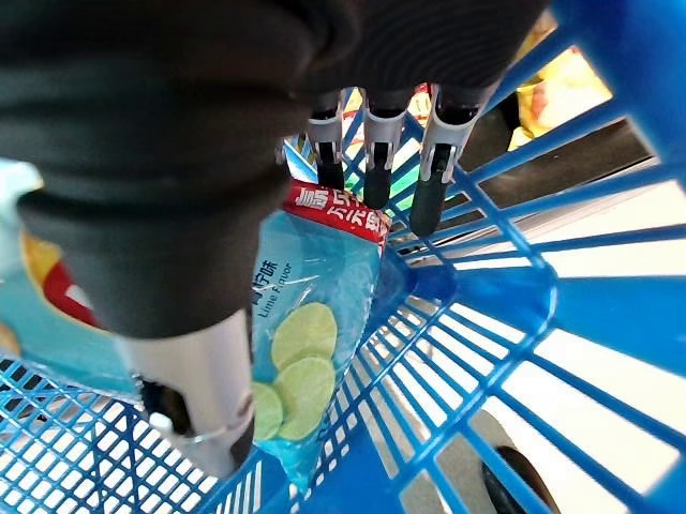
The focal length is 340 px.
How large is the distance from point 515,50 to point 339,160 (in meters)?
0.11

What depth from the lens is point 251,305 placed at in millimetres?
67

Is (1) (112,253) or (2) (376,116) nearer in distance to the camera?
(1) (112,253)

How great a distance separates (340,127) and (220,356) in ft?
0.41

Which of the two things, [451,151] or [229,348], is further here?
[451,151]

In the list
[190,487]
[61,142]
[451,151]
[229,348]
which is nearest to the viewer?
[61,142]

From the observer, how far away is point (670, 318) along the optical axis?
11.0 cm

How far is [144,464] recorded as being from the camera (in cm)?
28.3

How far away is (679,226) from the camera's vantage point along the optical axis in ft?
0.34

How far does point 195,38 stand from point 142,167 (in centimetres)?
1.7

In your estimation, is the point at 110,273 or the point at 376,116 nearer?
the point at 110,273

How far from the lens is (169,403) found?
0.219ft

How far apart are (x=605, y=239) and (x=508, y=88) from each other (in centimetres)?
6.3

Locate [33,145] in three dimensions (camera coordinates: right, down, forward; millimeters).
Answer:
(-37, -16, 43)

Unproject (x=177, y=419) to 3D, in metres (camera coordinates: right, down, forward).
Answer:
(-0.030, 0.030, 0.069)

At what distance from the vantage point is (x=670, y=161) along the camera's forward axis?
89 millimetres

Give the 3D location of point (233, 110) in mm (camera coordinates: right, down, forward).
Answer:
(-13, -22, 46)

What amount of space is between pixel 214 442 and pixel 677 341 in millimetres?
140

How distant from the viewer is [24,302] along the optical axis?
0.357 ft

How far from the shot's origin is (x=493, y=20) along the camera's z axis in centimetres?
6.1

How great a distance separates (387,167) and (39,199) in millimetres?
143

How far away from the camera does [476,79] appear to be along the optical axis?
0.247 ft

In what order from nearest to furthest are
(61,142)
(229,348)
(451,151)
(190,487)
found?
1. (61,142)
2. (229,348)
3. (451,151)
4. (190,487)
